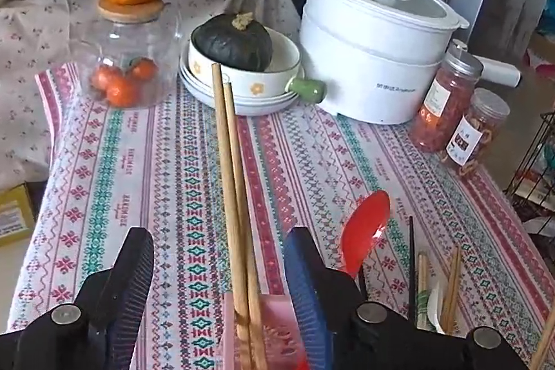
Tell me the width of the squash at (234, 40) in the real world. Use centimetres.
Maybe 10.4 centimetres.
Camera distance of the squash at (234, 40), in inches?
Estimated at 19.2 inches.
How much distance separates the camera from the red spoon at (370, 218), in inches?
Approximately 8.4 inches.
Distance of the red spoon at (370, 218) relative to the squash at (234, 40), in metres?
Roughly 0.328 metres.
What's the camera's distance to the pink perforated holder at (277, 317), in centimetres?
It's 22.2 centimetres away.
